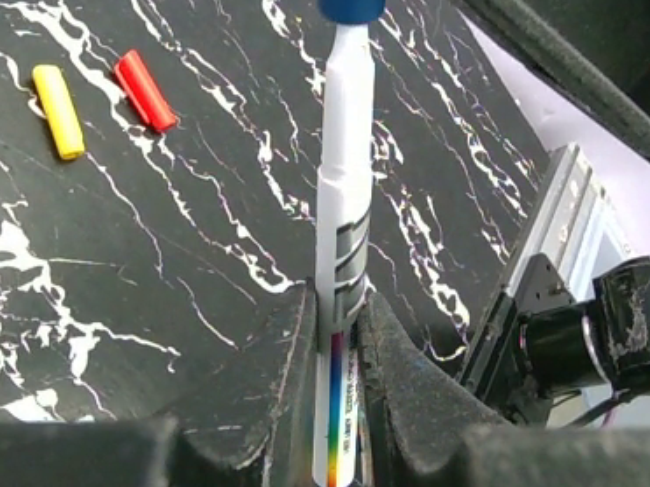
Query: Depth check: is the point at (x=237, y=102) in front of the point at (x=579, y=44) from the camera's point of view? Return a boolean.
Result: false
Query: What's the z-distance of the point at (x=466, y=28) from the camera? No need to be exact.
Result: approximately 642 millimeters
Query: Who's farther from the camera here, the point at (x=84, y=162) or the point at (x=395, y=23)?
Result: the point at (x=395, y=23)
Query: If I'm looking through this camera, how far away is the point at (x=179, y=56)? No need to be exact.
Result: approximately 379 millimeters
Query: Where along the depth axis is the point at (x=435, y=56), counting from the camera? No need to be exact.
Result: approximately 583 millimeters
Query: How far would I have to move to get from the point at (x=237, y=102) to the point at (x=179, y=56) in a straight line? No need to be exact.
Result: approximately 42 millimeters
